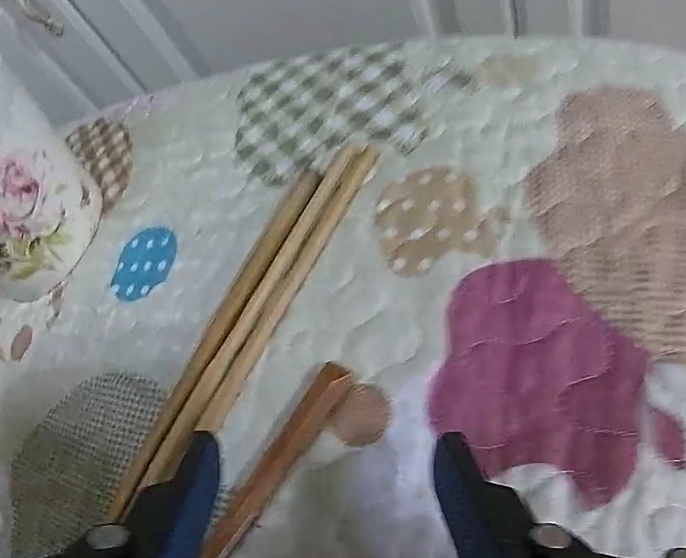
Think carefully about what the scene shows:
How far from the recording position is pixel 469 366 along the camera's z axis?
5.95 inches

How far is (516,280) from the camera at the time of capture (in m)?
0.160

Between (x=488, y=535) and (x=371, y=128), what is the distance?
7.09 inches

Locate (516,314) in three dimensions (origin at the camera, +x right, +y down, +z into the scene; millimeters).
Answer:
(59, 11, 154)

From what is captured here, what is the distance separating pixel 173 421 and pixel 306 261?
82mm

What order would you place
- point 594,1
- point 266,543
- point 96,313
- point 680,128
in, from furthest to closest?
point 594,1 > point 96,313 > point 680,128 > point 266,543

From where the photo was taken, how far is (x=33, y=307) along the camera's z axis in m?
0.241

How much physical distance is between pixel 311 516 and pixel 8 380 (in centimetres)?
19.8

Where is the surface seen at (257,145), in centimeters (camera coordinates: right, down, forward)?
(-4.3, -6.8, 23.5)

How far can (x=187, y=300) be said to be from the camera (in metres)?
0.202

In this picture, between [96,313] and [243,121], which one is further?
[243,121]

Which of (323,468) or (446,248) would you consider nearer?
(323,468)

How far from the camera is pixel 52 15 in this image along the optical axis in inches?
16.47

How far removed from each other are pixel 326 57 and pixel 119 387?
0.205 metres

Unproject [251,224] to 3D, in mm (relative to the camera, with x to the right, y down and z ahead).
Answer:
(-40, -24, 210)

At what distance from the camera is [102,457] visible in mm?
177

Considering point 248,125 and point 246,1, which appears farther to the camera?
point 246,1

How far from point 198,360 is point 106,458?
62mm

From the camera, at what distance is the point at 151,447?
16.7 cm

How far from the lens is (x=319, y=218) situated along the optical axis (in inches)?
7.73

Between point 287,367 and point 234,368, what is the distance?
0.021 meters

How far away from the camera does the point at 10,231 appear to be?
199mm

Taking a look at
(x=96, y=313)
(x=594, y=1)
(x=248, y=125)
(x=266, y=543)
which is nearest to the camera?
(x=266, y=543)
